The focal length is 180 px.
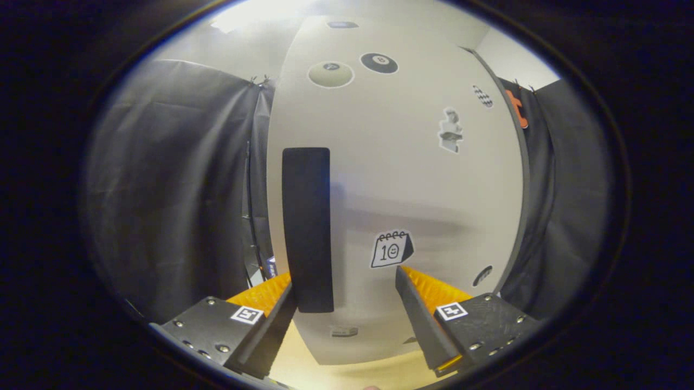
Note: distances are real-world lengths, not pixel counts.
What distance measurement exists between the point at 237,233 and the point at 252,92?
0.932m

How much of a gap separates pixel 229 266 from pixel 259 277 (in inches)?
8.28

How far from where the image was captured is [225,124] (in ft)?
2.098

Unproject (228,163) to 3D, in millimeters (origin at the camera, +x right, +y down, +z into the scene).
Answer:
(-604, -220, 708)

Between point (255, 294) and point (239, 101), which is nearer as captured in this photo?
point (255, 294)

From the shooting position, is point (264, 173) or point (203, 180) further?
point (264, 173)

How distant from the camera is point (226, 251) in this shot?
0.709 metres

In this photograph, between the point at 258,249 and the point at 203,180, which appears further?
the point at 258,249

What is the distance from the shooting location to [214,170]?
635 mm

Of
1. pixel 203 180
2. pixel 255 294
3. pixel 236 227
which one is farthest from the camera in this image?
pixel 236 227

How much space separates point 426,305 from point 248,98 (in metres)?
1.176

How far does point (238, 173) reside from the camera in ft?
2.591

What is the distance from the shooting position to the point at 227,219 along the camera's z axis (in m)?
0.733

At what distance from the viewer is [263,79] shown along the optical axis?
72.6cm

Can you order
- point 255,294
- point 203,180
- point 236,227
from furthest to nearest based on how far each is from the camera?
1. point 236,227
2. point 203,180
3. point 255,294

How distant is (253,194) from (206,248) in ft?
1.338

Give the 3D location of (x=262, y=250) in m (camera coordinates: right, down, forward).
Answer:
(-0.478, 0.300, 0.842)

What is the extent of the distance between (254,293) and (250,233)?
89.6 cm

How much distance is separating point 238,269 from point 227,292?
0.178 metres

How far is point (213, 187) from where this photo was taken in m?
0.634

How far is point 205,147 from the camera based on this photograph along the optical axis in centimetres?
55.4

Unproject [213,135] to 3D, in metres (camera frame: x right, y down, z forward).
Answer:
(-0.640, -0.355, 0.584)

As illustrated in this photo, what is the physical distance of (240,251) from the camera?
0.800 metres
